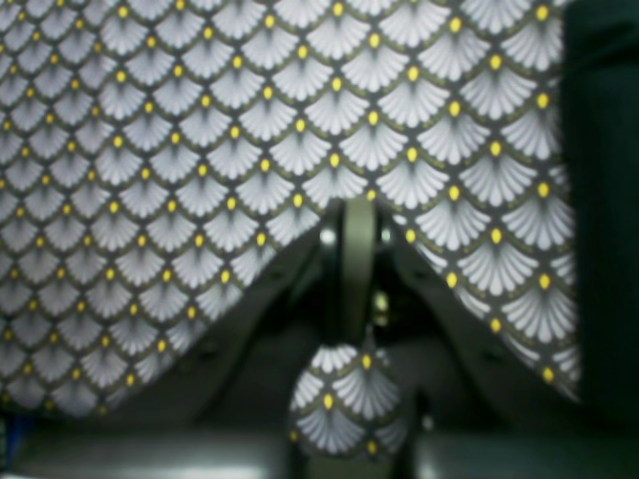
Find the real distance, not the image one, between the point at column 448, row 341 and the point at column 149, row 48. Measure in meters. Just the number.
0.242
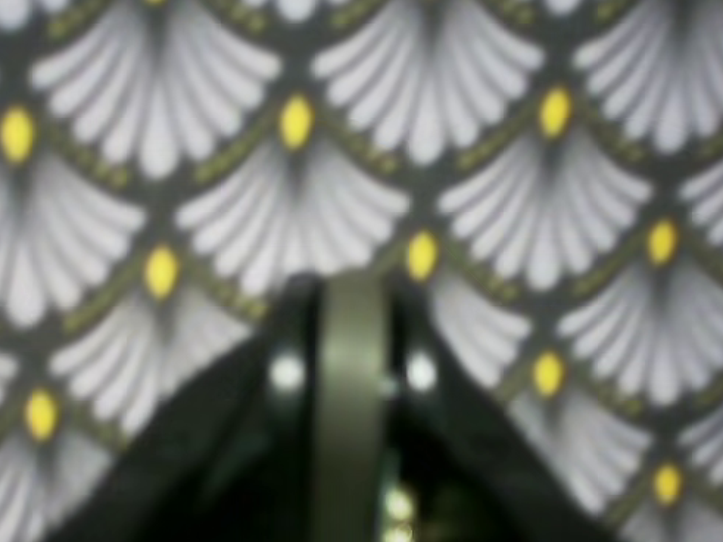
Find the real distance, not the image one, between the point at column 61, row 276 and the point at column 309, row 124. Measure in meters. Just the number.
0.041
